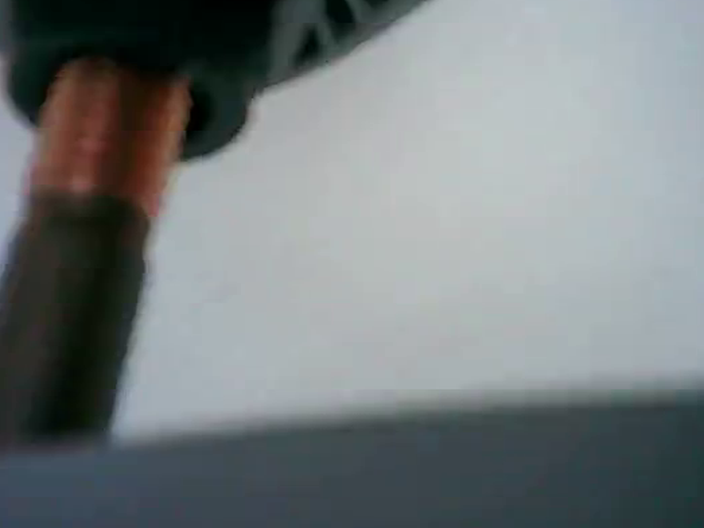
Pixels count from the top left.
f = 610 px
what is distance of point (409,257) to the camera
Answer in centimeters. I'd estimate 24.6 cm.
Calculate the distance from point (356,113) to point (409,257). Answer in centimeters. 8.5 cm or so.
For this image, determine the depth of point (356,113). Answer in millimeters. 291 mm from the camera.
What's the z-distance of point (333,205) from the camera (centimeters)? Point (333,205) sits about 26.0 cm away.
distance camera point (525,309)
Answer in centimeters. Around 23.3 cm.
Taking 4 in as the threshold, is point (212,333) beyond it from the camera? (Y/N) Y
